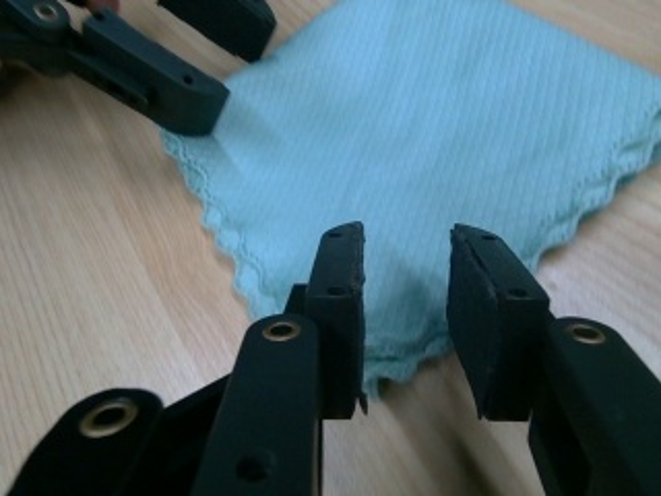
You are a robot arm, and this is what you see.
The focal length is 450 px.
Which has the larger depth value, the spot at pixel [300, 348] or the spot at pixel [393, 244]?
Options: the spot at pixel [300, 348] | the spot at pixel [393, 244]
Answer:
the spot at pixel [393, 244]
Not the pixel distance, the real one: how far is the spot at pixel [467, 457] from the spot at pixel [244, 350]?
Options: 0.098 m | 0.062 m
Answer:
0.062 m
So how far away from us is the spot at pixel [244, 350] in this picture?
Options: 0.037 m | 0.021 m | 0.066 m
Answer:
0.066 m
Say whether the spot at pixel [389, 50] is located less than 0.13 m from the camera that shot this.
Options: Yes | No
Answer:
No
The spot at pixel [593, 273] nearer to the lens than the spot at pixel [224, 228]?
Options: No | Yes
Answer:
Yes
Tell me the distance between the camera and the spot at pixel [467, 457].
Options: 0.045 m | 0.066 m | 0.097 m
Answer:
0.097 m
